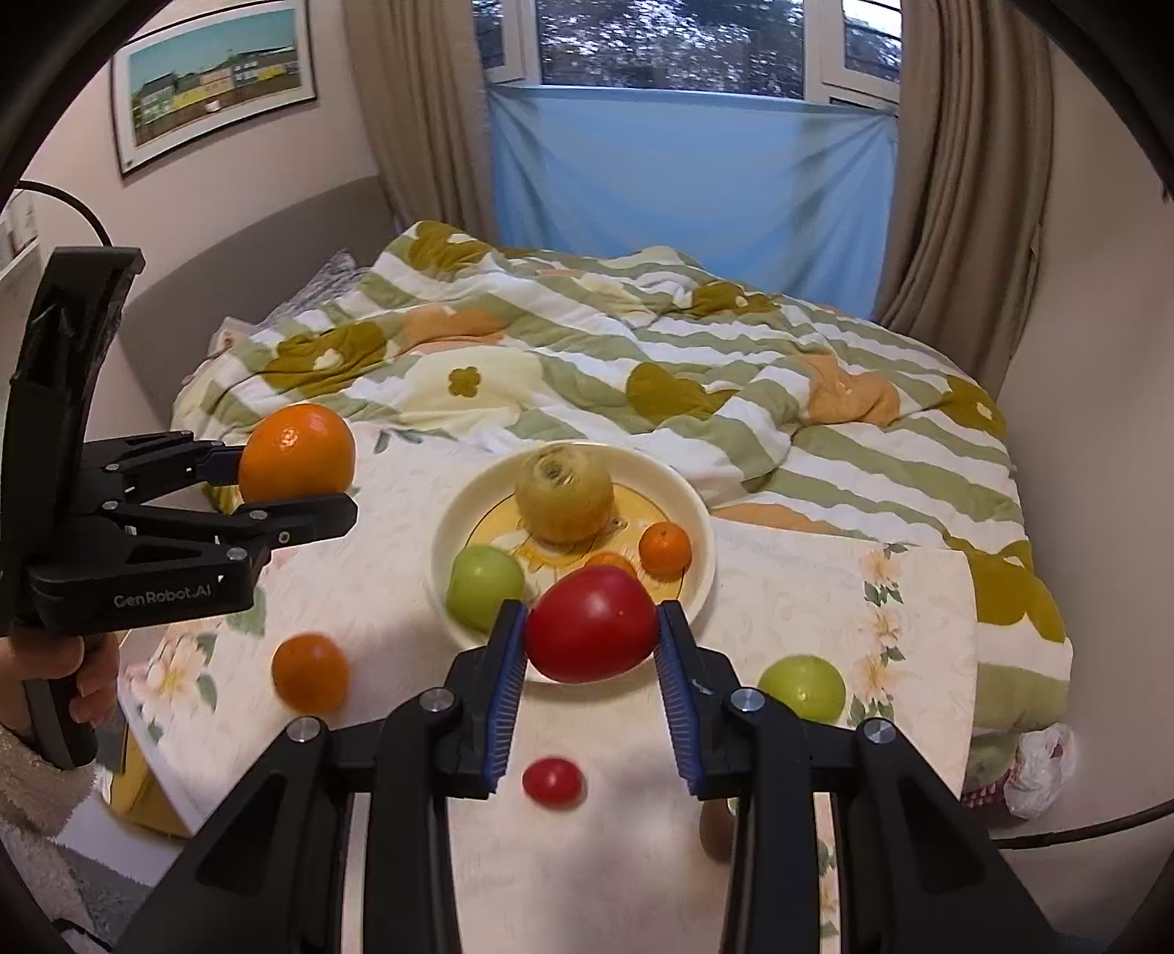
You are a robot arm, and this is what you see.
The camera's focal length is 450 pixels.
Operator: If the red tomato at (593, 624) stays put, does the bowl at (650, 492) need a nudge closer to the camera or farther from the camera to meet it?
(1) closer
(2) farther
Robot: (1)
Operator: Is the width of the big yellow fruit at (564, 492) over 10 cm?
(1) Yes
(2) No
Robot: (2)
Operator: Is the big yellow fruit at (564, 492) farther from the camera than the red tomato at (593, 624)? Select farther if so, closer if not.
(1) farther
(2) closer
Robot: (1)
